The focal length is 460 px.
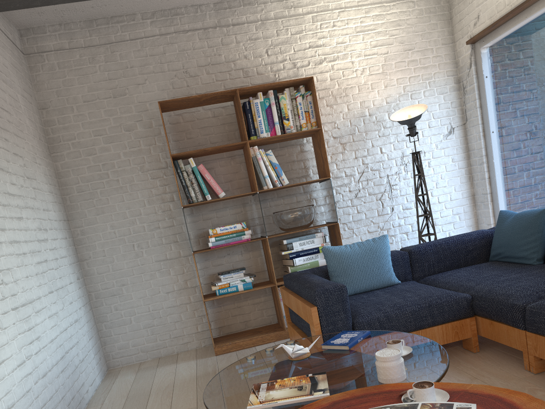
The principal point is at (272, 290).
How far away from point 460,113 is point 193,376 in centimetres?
361

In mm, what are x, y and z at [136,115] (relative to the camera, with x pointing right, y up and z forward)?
(-1210, 1558, 4127)

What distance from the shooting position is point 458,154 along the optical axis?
4669 mm

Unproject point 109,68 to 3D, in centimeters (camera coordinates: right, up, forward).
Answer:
(-142, 194, 404)

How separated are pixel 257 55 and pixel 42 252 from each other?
2.58m

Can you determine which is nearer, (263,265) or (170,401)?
(170,401)

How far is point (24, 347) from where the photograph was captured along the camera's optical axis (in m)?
2.61

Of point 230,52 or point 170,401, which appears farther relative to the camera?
point 230,52

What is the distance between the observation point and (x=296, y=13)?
13.9 ft

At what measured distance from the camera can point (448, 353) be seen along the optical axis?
121 inches

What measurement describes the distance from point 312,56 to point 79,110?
2163mm

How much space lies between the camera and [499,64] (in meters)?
4.12

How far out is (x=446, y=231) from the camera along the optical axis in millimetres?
4756

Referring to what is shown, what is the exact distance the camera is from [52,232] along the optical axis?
3.58 meters

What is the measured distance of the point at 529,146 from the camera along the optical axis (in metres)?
3.99

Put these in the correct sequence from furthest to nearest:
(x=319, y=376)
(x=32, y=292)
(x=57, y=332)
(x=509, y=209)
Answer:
1. (x=509, y=209)
2. (x=57, y=332)
3. (x=32, y=292)
4. (x=319, y=376)

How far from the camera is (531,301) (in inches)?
99.3

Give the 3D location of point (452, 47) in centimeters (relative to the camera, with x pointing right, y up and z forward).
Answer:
(175, 237, 452)

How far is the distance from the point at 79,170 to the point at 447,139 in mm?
3525

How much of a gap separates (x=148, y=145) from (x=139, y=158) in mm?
145

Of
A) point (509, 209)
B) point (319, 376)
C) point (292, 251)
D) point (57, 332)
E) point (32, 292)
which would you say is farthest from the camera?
point (509, 209)

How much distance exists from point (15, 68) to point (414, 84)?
350 centimetres

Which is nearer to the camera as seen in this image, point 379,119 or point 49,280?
point 49,280
